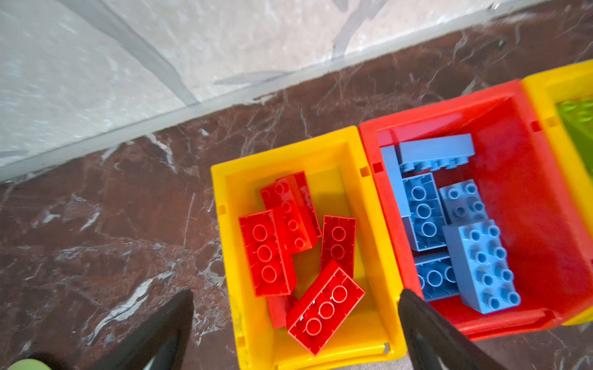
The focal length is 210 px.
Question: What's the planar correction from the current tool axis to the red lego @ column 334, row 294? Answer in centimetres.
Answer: It's 3 cm to the right and 7 cm down.

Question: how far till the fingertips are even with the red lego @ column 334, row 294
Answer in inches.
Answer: Approximately 2 in.

